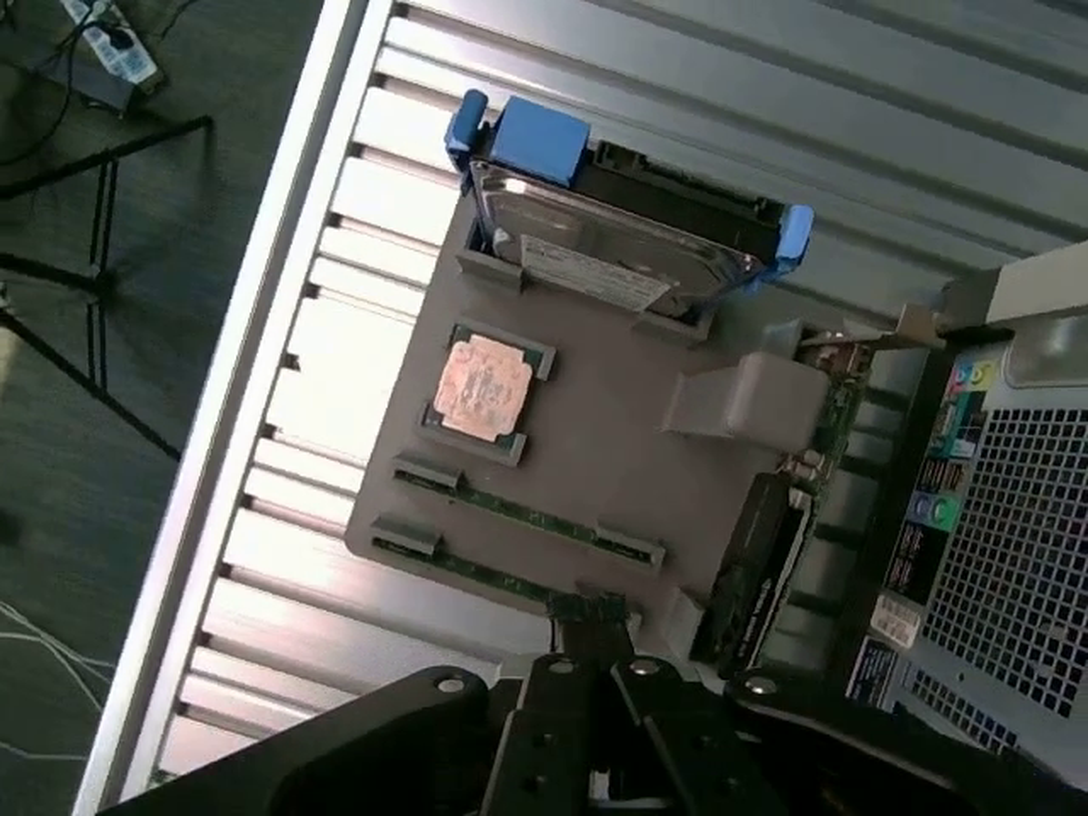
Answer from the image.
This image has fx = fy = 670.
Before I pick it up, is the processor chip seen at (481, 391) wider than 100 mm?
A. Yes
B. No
B
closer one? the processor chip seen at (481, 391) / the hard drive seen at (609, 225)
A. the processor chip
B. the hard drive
B
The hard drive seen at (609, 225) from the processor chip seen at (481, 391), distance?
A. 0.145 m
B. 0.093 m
A
